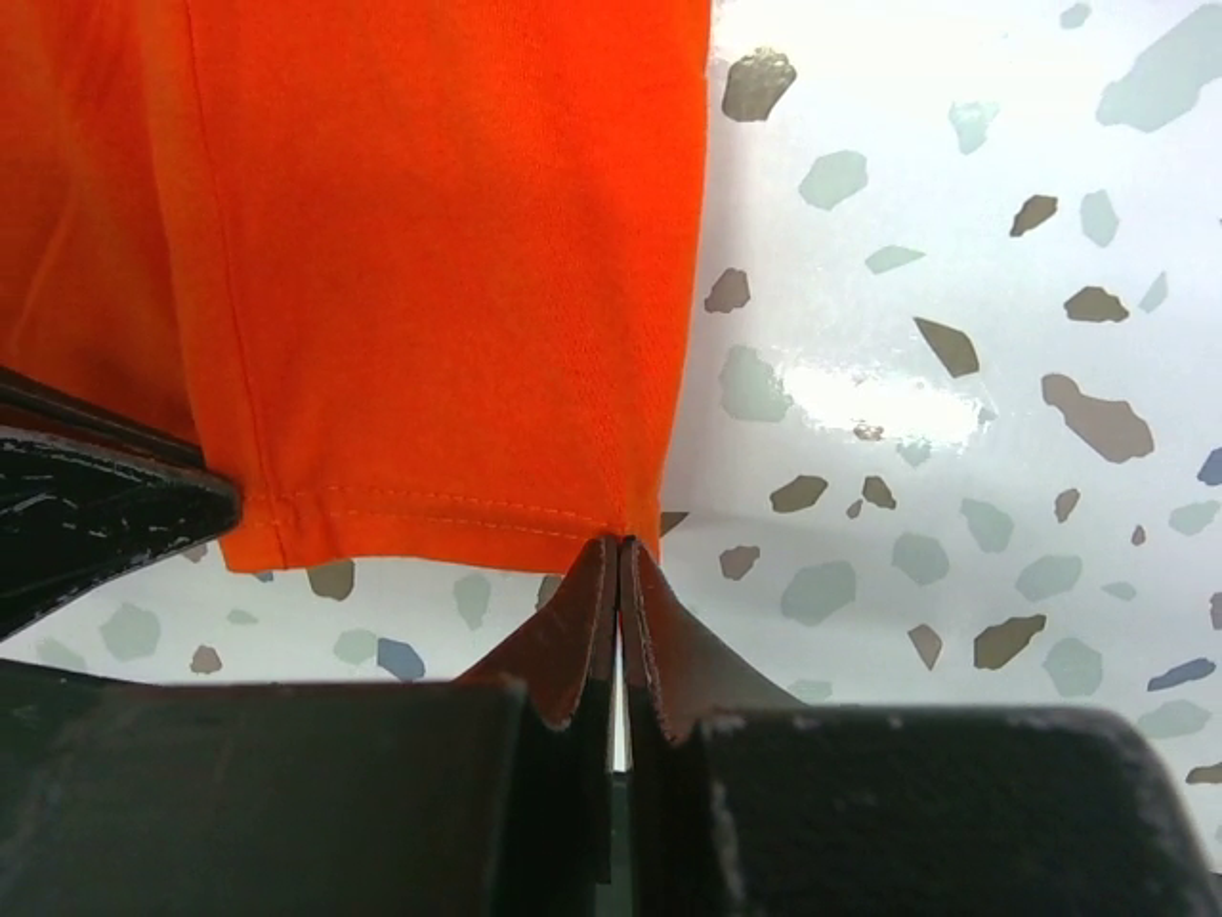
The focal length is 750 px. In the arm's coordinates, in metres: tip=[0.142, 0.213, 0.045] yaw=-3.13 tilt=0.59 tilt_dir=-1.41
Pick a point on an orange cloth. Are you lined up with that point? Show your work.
Orange cloth: at (367, 247)
Going straight down, the gripper lands at: (626, 533)
Offset right in the picture ≈ -0.056 m
Offset up in the picture ≈ 0.060 m
Picture right, in the arm's axes = (cos(yaw), sin(yaw)) = (cos(-3.13), sin(-3.13)) = (-1.000, -0.012)
Picture up, in the arm's axes = (-sin(yaw), cos(yaw)) = (0.012, -1.000)
Move = offset right · picture right + offset up · picture up = -0.056 · (-1.000, -0.012) + 0.060 · (0.012, -1.000) = (0.057, -0.059) m
New position = tip + move = (0.142, 0.213) + (0.057, -0.059) = (0.199, 0.154) m
Distance to move = √(0.057² + (-0.059)²) = 0.082 m
Lined up (within 0.02 m)? 0.082 ≥ 0.02, so no
